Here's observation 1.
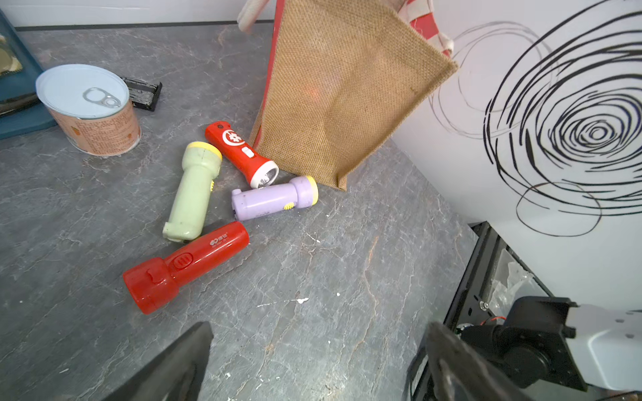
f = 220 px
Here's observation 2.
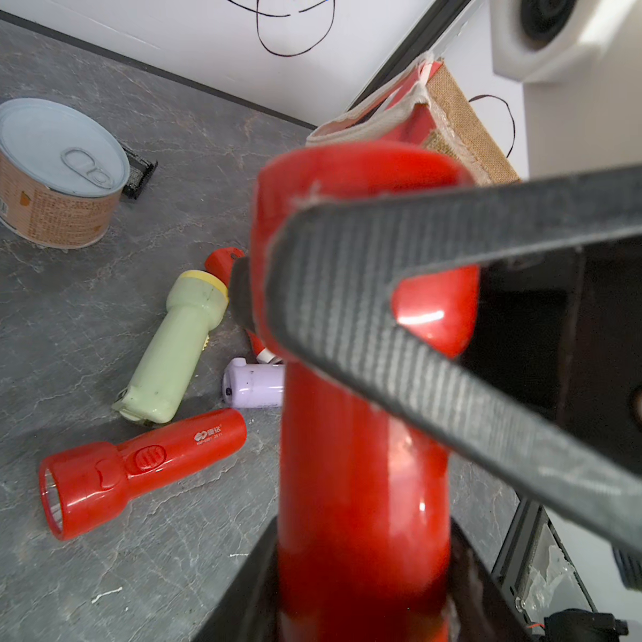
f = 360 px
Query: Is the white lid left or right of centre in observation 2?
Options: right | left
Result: left
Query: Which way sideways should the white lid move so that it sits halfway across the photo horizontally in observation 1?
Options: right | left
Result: right
